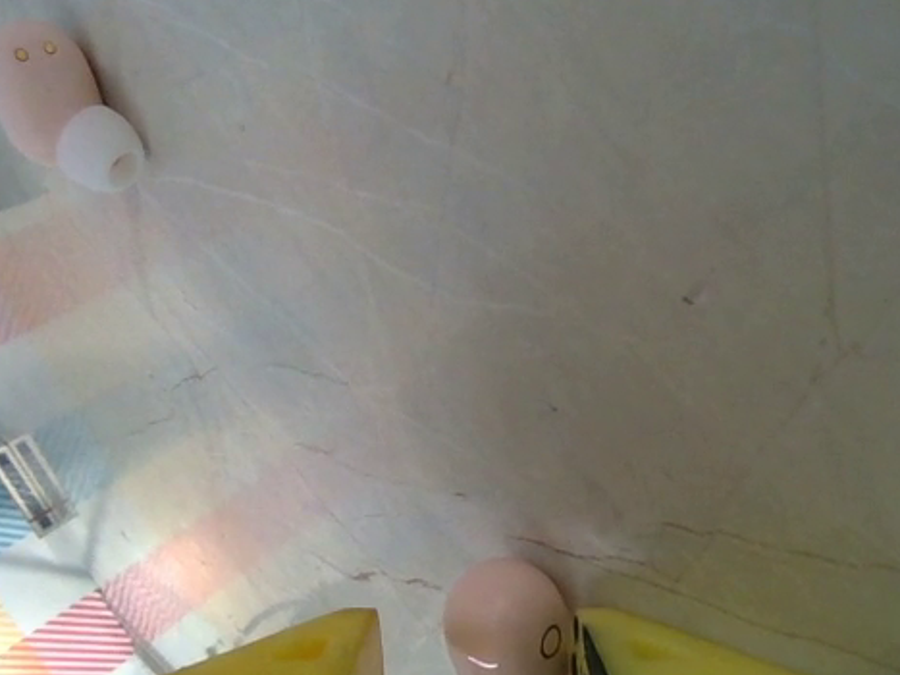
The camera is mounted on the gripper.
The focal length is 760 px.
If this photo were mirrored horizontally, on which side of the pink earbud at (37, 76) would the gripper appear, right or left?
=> left
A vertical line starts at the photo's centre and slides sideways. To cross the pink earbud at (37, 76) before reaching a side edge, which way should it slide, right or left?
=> left
